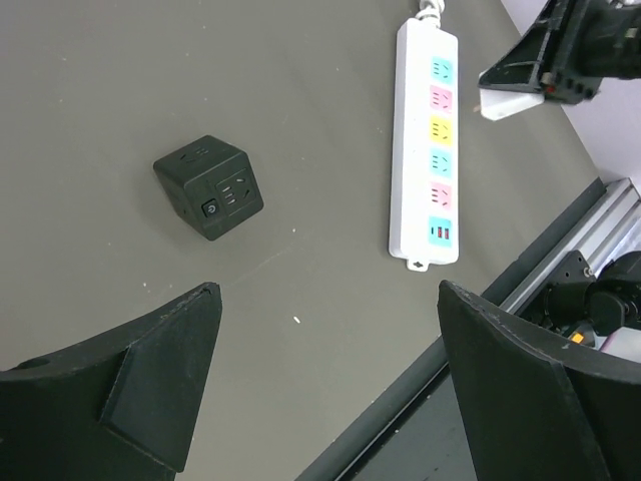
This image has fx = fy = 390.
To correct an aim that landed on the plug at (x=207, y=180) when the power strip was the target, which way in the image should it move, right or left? right
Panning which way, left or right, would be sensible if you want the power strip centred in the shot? right
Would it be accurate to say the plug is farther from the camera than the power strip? no
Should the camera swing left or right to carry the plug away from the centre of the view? right
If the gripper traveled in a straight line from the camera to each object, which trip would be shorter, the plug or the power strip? the plug
